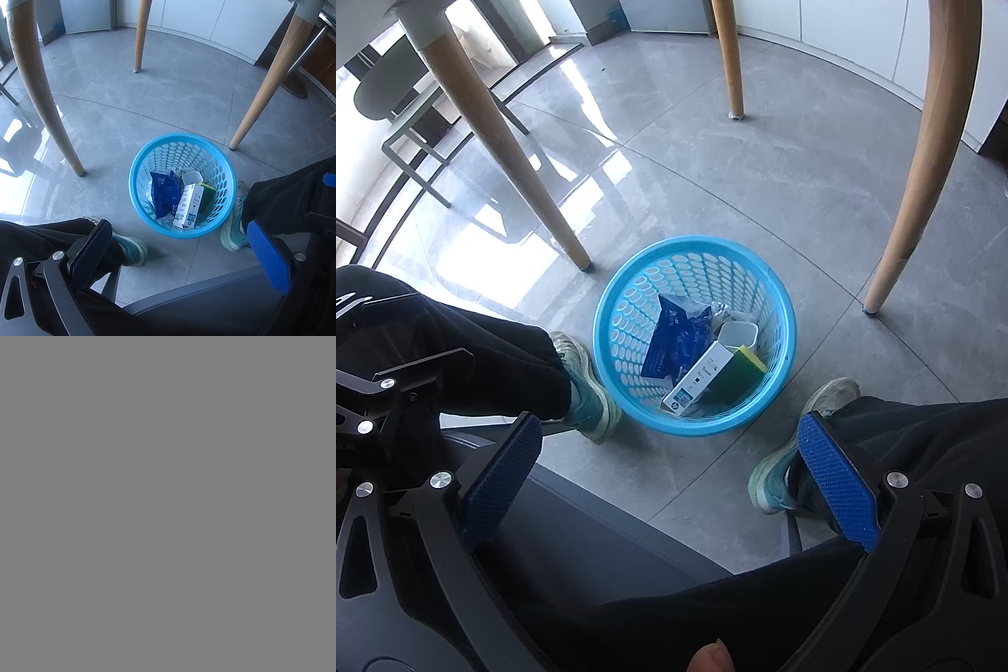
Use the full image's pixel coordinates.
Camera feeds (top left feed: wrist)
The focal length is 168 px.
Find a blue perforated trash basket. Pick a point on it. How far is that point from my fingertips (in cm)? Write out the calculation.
Where the fingertips would meet: at (178, 219), depth ≈ 13.1 cm
Blue perforated trash basket: at (150, 159), depth ≈ 46.0 cm
Forward = object depth − fingertip depth = 46.0 − 13.1 = 32.9 cm
Right of the fingertips ≈ -8.1 cm
Down from the fingertips ≈ -8.0 cm
Total distance = √(forward² + right² + down²) = √(32.9² + (-8.1)² + (-8.0)²) = 34.8 cm
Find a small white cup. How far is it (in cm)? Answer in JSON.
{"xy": [191, 178], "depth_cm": 54.7}
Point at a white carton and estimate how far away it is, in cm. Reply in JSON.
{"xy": [189, 205], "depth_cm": 43.9}
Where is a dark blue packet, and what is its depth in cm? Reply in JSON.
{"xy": [164, 193], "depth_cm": 49.6}
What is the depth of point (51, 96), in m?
0.23
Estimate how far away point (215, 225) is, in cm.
39.0
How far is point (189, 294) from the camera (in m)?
0.17
